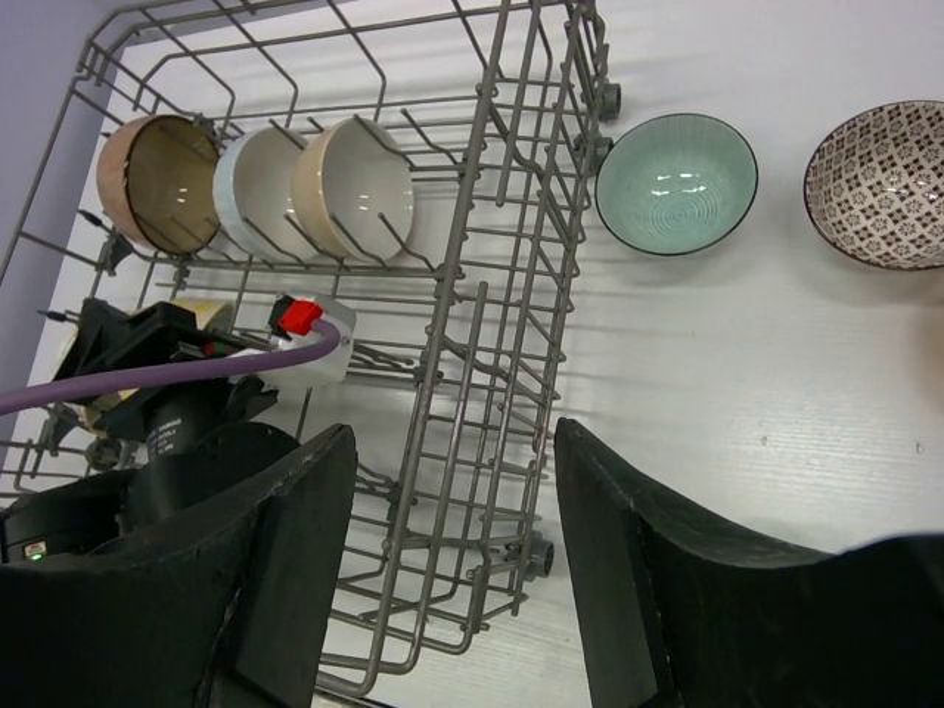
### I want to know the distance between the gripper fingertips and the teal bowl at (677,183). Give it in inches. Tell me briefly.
Something like 14.5 inches.

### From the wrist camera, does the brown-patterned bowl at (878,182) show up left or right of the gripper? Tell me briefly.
Pretty sure it's right.

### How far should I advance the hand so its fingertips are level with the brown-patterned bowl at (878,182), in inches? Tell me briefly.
The brown-patterned bowl at (878,182): 10.6 inches.

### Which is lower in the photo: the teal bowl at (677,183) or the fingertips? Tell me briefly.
In the photo, the fingertips appear lower than the teal bowl at (677,183).

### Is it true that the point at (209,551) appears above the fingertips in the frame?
No.

